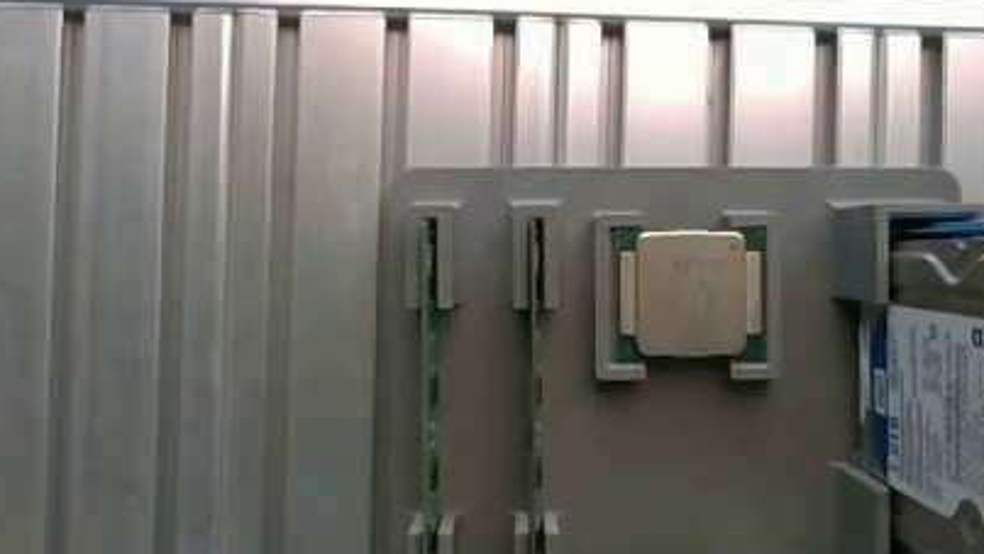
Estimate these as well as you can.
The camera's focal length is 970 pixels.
Query: Would the square silver processor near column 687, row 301 be in the half of this photo touching the neighbouring image if the neighbour went on the left?
Result: no
Query: Which way, right or left, should you tell someone standing behind the camera and facing the same way to turn so the square silver processor is straight ahead?
Result: right
